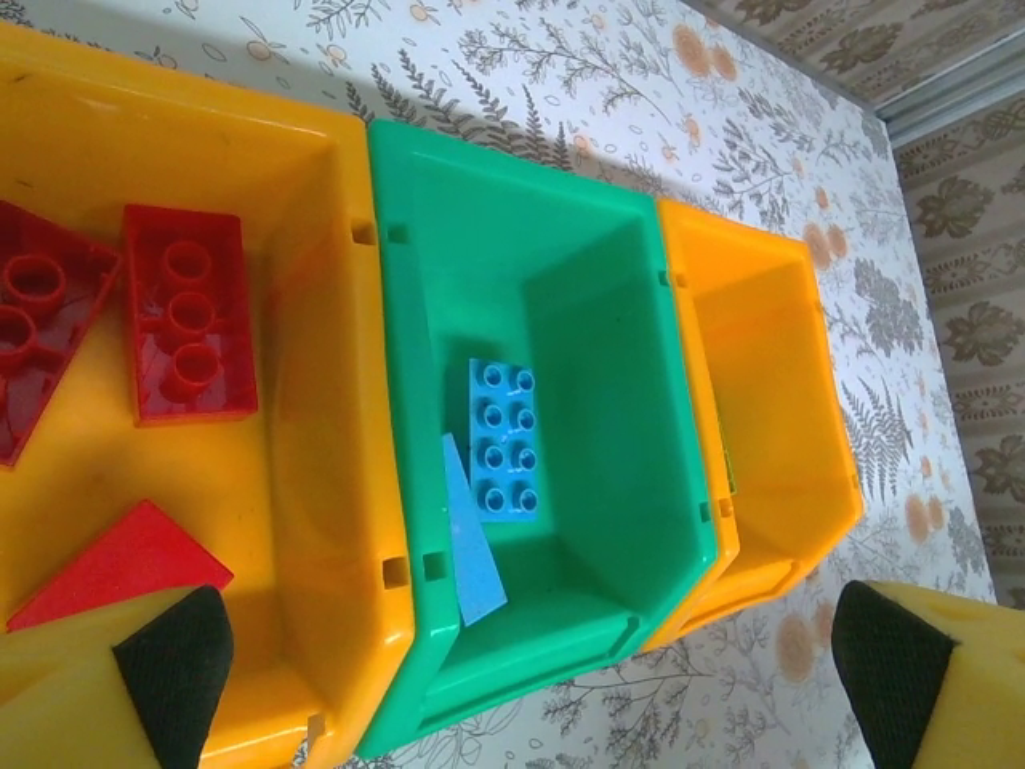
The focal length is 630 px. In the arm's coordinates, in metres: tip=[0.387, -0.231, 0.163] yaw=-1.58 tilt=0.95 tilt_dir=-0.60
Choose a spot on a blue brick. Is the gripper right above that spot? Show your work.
Blue brick: pixel (503, 417)
Where the gripper would land: (262, 594)
Offset right in the image: about 0.079 m
Offset up in the image: about 0.066 m
Image right, in the arm's axes = (cos(yaw), sin(yaw)) = (cos(-1.58), sin(-1.58)) = (-0.009, -1.000)
Image up, in the arm's axes = (-sin(yaw), cos(yaw)) = (1.000, -0.009)
Move = offset right * image right + offset up * image up = 0.079 * (-0.009, -1.000) + 0.066 * (1.000, -0.009) = (0.065, -0.080) m
New position = tip + move = (0.387, -0.231) + (0.065, -0.080) = (0.452, -0.311) m
Distance to move = sqrt(0.065^2 + (-0.080)^2) = 0.103 m
Lined up (within 0.02 m)? 0.103 >= 0.02, so no
